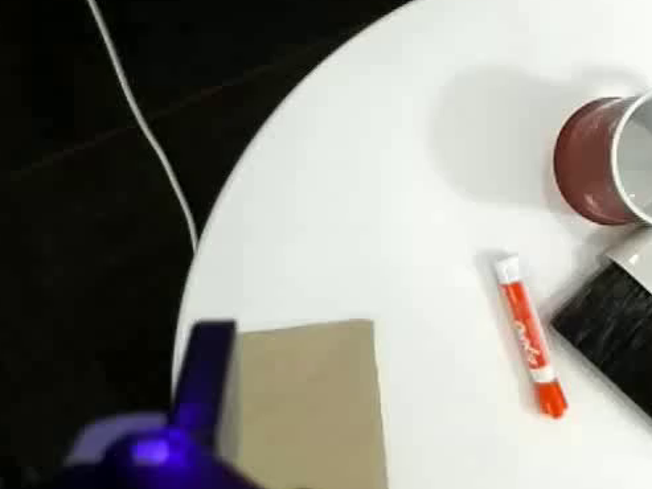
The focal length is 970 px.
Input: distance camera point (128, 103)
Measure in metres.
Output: 1.309 meters
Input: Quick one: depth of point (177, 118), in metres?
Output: 1.332 meters
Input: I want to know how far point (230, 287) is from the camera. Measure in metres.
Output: 0.649 meters
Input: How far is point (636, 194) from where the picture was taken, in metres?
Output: 0.692 meters
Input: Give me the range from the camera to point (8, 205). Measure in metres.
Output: 1.294 meters
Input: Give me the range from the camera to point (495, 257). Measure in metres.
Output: 0.682 meters
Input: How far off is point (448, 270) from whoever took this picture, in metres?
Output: 0.676 meters
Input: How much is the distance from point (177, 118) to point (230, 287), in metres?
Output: 0.726 meters
